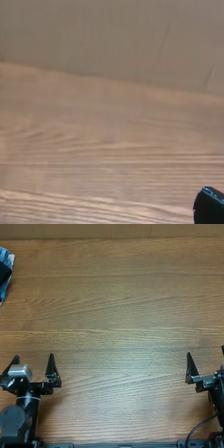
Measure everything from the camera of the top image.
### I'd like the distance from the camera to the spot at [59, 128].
Depth: 40.7 centimetres.

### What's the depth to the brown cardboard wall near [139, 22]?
I'd say 56.7 centimetres.

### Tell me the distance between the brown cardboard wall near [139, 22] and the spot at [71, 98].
Close to 23.3 centimetres.

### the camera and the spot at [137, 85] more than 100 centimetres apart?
no

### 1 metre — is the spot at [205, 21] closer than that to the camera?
yes

